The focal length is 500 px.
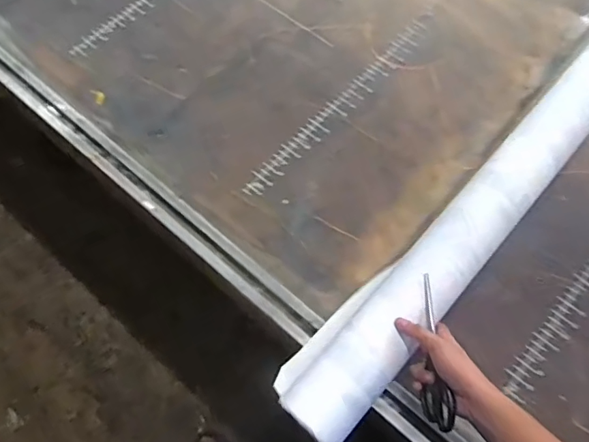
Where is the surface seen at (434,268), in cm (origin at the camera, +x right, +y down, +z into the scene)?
(19.3, 6.5, 69.3)

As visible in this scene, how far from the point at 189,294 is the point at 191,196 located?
2.276 ft

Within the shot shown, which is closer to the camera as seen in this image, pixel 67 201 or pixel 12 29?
pixel 12 29

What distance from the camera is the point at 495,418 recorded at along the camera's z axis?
58.1 centimetres

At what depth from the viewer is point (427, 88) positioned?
0.993 metres

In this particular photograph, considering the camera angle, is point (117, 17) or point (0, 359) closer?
point (117, 17)

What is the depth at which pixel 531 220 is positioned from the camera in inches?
33.31

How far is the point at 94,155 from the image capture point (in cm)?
90.8

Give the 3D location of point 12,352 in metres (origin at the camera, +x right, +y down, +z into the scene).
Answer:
(-0.929, 0.433, 1.662)

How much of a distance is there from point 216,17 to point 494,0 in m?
0.594

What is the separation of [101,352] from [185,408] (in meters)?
0.349

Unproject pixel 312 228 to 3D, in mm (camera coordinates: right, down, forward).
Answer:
(31, 12, 864)

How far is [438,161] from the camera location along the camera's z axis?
930 millimetres

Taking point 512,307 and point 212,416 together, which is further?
point 212,416

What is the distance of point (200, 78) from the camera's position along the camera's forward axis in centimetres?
100.5

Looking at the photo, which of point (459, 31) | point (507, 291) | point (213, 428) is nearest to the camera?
point (507, 291)

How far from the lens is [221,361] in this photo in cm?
149.9

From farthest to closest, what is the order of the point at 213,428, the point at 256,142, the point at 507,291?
the point at 213,428, the point at 256,142, the point at 507,291

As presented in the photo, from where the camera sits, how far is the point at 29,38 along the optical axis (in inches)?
41.10

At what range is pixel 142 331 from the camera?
5.292ft

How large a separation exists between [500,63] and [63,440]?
1625 mm

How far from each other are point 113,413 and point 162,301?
0.405m

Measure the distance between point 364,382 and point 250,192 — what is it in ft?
1.289
